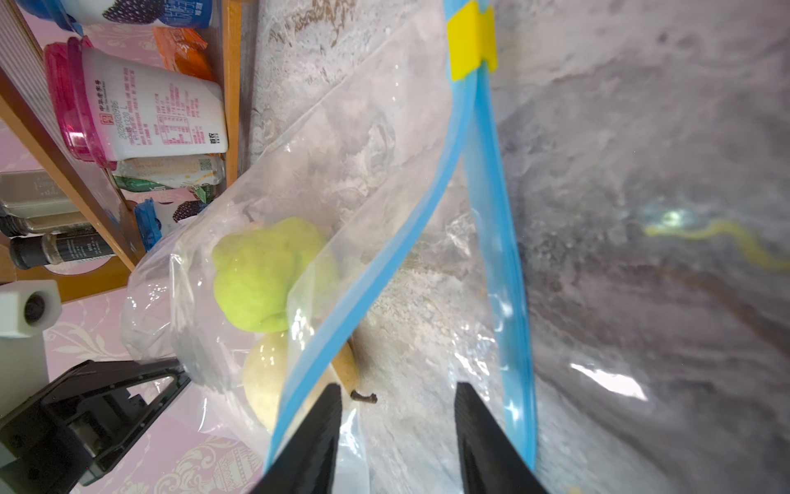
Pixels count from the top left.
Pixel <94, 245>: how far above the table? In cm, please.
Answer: ~18.6 cm
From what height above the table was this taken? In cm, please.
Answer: ~8.0 cm
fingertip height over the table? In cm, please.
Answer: ~3.7 cm
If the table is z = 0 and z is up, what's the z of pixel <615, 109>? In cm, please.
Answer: ~0.0 cm
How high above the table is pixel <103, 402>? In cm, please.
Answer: ~15.6 cm
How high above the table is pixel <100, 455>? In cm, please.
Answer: ~16.1 cm
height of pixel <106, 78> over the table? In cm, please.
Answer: ~10.3 cm
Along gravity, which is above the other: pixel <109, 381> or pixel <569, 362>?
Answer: pixel <109, 381>
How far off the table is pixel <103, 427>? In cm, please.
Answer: ~15.8 cm
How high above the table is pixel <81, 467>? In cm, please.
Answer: ~17.2 cm
